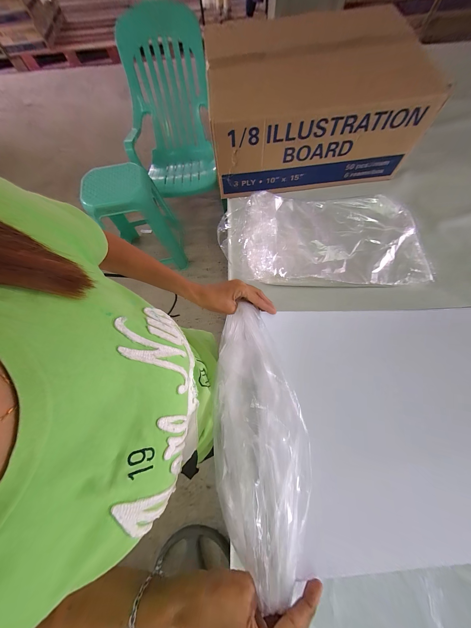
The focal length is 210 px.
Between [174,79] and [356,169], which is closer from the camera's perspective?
[356,169]

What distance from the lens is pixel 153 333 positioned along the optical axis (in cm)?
23.1

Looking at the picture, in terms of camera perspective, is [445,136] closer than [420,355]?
No

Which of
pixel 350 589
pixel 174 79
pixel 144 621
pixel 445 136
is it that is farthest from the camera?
pixel 174 79

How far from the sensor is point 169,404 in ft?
0.753

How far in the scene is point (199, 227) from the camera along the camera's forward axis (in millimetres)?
1808

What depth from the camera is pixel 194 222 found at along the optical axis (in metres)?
1.886

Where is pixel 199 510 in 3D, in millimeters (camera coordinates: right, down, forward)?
(-202, 1098, 1165)

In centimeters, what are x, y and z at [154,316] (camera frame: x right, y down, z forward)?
(-9.6, 0.3, 24.6)

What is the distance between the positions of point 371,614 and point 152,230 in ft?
6.072

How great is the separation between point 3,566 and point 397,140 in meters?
0.926

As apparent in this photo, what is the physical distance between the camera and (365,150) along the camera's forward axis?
1.867 feet

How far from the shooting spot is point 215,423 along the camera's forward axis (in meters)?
0.321

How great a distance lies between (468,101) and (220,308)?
4.108ft

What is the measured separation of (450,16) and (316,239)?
1.631m

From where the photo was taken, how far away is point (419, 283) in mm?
527

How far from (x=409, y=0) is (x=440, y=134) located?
3.059ft

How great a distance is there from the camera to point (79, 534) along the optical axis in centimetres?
15.0

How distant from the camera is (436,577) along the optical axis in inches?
14.27

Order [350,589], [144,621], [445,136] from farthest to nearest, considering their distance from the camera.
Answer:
[445,136] → [350,589] → [144,621]

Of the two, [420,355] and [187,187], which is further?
[187,187]

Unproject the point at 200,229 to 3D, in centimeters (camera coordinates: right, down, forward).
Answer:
(-30.5, -72.7, 179.4)
